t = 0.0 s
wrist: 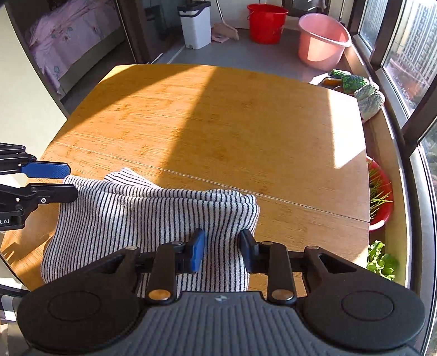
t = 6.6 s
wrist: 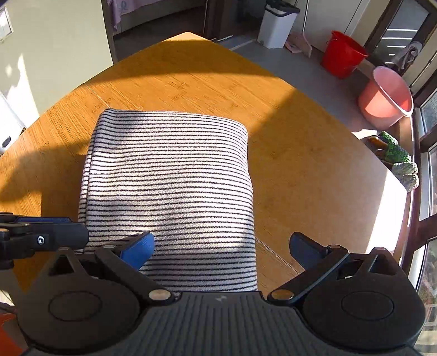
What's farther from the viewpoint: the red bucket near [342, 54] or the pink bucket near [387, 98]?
red bucket
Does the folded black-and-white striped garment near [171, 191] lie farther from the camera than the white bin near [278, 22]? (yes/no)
no
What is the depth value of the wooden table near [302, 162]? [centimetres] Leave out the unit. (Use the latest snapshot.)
26.6
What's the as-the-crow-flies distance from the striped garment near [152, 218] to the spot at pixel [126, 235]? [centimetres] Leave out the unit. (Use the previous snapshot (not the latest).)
2.7
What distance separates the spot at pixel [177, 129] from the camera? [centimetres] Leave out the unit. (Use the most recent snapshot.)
18.7
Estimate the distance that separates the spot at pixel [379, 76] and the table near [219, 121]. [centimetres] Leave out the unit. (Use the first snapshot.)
121.0
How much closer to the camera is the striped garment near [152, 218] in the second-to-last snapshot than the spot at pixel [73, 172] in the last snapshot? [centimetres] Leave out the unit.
7.6
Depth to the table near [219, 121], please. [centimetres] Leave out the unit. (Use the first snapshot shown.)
31.2
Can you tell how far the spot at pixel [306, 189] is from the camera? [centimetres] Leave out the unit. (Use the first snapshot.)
24.7
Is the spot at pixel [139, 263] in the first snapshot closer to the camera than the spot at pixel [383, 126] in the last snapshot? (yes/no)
yes
